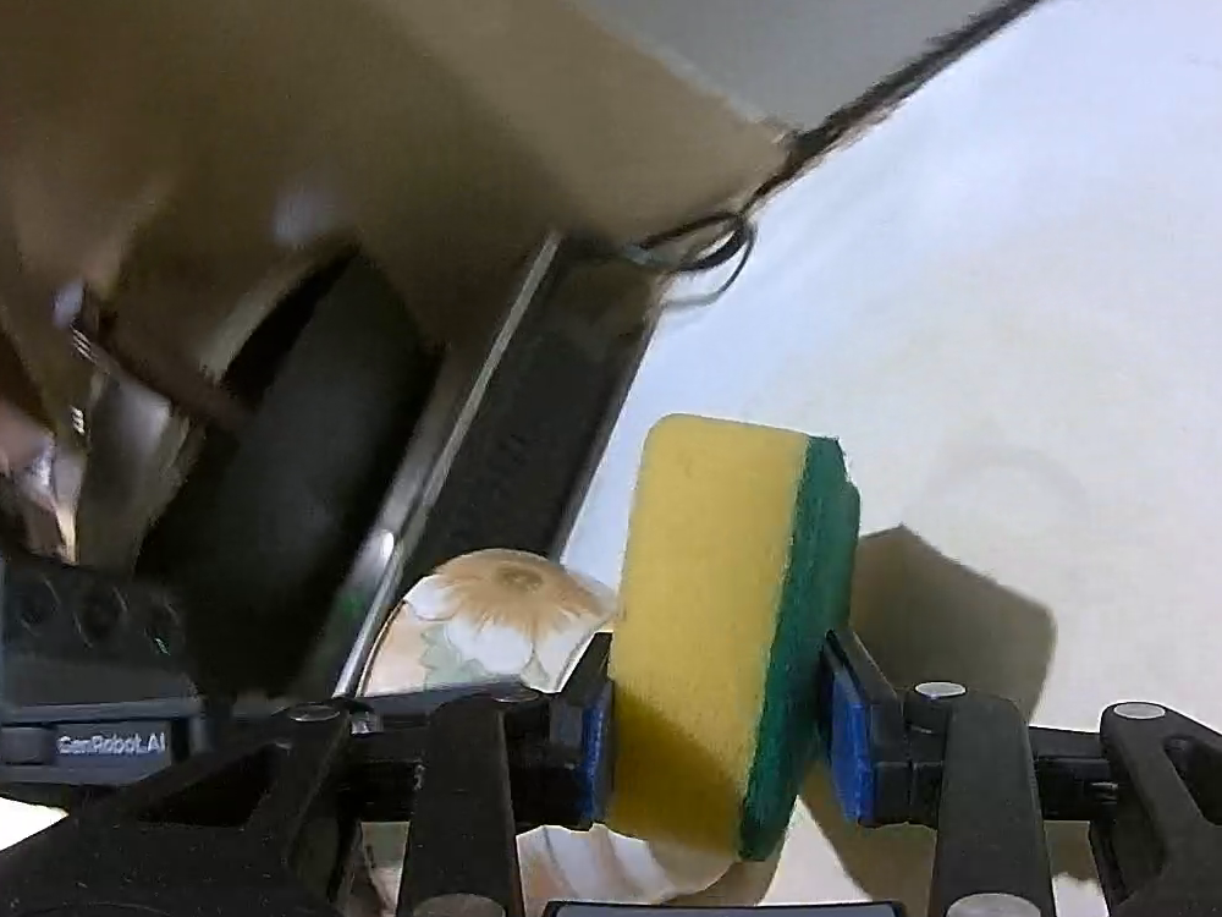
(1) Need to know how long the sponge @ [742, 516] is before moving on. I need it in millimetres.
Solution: 59
